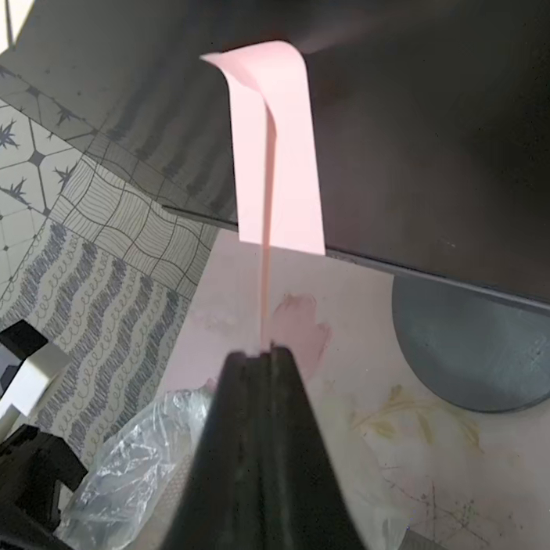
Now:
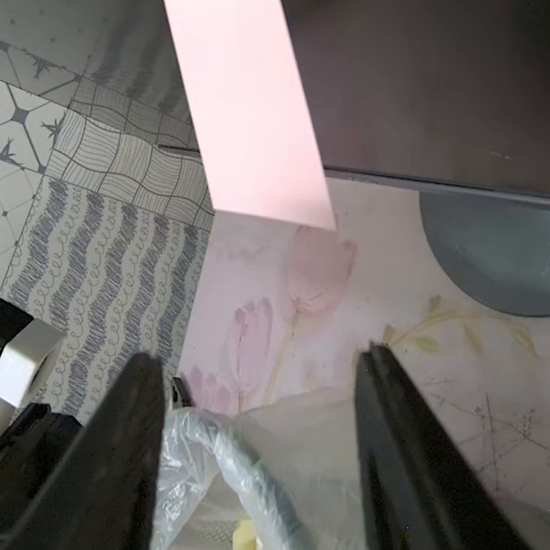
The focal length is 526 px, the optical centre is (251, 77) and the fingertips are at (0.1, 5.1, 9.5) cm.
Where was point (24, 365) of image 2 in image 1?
[39, 379]
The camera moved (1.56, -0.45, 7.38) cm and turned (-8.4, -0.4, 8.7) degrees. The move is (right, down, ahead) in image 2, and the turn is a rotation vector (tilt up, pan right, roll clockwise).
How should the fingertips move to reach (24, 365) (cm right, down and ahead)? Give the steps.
Same point in image 1: (39, 379)
Lens distortion: small
With the camera's turn undone = (39, 379) rotated by (8.4, 0.4, -8.7) degrees = (97, 309)
Disparity in x = 97 − 24 = 73 px
Pixels from centre = 97 − 251 = -154 px
Depth = (focal length × move right − pixels from centre × move ahead) ÷ disparity = (526 × 1.56 − (-154) × 7.38) ÷ 73 = (820.56 − (-1136.52)) ÷ 73 = 1957.08 ÷ 73 = 26.8 cm
Right of the camera ≈ -11.6 cm
Down from the camera ≈ 13.7 cm
Offset = (right, down, depth) − fingertips = (-11.6, 13.7, 26.8) − (0.1, 5.1, 9.5) = (-11.7, 8.6, 17.3) cm
Between the fingers? no
